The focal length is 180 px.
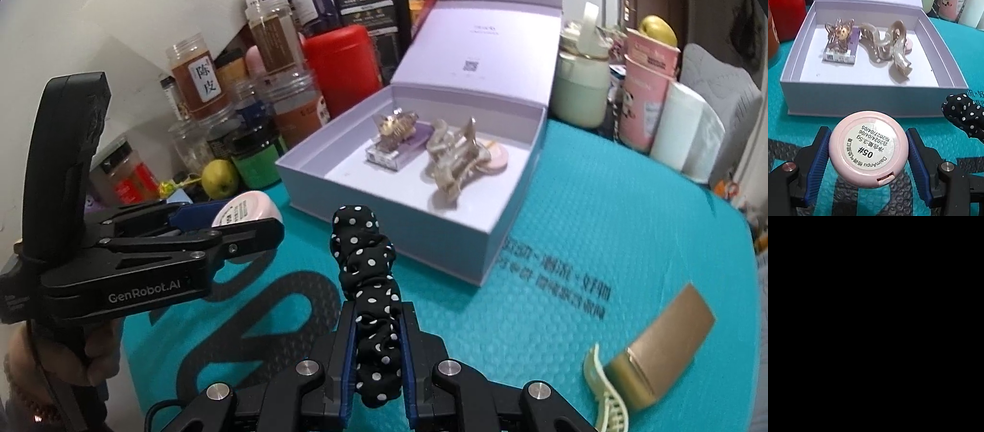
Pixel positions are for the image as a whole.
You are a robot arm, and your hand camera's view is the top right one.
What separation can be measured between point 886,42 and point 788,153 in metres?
0.208

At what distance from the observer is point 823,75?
0.258 meters

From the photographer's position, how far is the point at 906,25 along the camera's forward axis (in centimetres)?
35.8

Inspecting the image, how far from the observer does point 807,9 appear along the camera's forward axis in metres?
0.365

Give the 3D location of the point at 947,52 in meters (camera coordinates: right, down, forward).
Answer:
(0.109, -0.081, 0.254)

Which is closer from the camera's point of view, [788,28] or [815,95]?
[815,95]

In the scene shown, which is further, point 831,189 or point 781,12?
point 781,12

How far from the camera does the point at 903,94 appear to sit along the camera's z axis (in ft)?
0.663

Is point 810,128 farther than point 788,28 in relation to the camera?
No

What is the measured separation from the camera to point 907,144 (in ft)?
0.358

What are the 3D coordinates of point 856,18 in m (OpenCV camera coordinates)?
(-0.039, -0.179, 0.335)

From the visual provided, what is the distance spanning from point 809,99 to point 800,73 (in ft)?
0.257

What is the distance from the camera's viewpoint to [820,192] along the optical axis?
0.551ft

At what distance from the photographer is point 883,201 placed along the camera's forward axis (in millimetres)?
173

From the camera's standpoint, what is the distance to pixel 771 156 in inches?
7.03

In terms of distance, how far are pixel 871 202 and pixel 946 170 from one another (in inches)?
4.72

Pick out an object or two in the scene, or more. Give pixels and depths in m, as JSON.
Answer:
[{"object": "gold clip", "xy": [841, 44], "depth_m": 0.264}, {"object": "round pink compact", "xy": [868, 150], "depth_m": 0.104}, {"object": "scrunchie", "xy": [978, 117], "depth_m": 0.126}, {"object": "paper roll", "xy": [972, 7], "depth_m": 0.405}, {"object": "open lilac box", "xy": [867, 91], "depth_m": 0.191}]

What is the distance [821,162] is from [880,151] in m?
0.034
